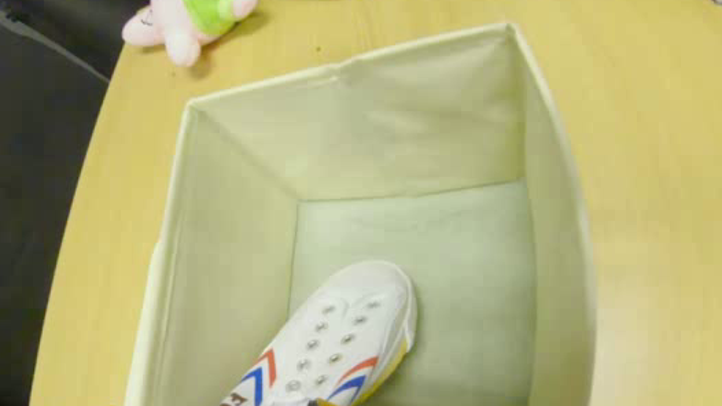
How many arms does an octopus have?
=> An octopus has eight arms.
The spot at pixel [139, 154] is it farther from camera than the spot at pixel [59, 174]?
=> nope
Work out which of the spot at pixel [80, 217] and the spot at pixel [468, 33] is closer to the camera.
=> the spot at pixel [468, 33]
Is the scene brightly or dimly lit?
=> The scene is brightly lit.
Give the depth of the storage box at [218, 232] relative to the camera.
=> around 27.3 cm
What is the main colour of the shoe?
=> White
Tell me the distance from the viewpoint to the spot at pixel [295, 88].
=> around 24.6 cm
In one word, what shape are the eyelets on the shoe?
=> Round
